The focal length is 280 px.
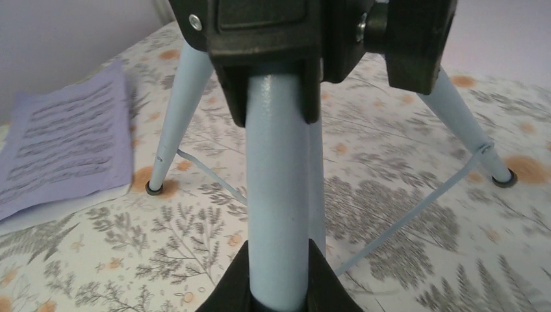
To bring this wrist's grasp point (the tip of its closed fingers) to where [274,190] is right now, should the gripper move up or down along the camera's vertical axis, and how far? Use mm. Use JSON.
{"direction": "up", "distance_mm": 27}

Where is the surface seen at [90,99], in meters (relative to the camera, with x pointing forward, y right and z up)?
(0.502, -0.338, 0.107)

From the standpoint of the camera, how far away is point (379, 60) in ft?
1.504

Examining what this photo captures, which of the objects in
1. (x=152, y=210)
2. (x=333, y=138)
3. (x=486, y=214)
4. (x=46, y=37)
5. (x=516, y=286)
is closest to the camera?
(x=516, y=286)

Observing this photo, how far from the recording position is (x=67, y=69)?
0.595m

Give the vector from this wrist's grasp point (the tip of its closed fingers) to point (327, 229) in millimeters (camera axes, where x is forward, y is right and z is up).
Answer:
(190, 50, -39)

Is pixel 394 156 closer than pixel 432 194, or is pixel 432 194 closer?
pixel 432 194

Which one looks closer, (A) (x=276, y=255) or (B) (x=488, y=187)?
(A) (x=276, y=255)

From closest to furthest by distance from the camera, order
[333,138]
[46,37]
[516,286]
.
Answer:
[516,286] → [333,138] → [46,37]

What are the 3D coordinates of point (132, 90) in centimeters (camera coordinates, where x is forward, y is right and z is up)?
(51.0, -26.6, 12.6)

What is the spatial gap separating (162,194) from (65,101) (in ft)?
1.108

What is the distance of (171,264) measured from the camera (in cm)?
28.4

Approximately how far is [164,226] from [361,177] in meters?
0.232

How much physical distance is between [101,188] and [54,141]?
6.59 inches

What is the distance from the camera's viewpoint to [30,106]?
1.678 ft

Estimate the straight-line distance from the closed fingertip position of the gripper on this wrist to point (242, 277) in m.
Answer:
0.027

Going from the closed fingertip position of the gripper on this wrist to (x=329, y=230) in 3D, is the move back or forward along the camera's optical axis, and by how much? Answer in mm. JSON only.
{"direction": "forward", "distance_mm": 189}

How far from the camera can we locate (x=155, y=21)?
71.1cm

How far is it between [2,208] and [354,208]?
0.443 meters

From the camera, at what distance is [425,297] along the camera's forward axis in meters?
0.234

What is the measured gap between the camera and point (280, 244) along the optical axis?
0.198ft

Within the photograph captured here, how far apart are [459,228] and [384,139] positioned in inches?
5.13

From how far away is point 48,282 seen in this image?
0.291 metres

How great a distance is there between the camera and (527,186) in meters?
0.283

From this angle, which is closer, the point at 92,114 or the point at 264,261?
the point at 264,261

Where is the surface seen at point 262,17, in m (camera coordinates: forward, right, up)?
(0.044, -0.002, 0.022)

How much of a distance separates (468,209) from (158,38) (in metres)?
0.671
